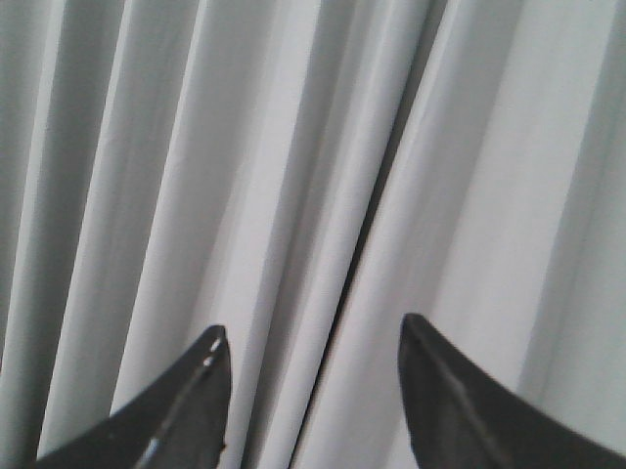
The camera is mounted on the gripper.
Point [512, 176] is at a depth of 57.3 centimetres.
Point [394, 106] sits 58.1 centimetres from the camera.
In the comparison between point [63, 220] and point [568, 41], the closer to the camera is point [568, 41].
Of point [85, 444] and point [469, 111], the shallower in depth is point [85, 444].
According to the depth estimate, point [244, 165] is 62.6 centimetres from the camera.
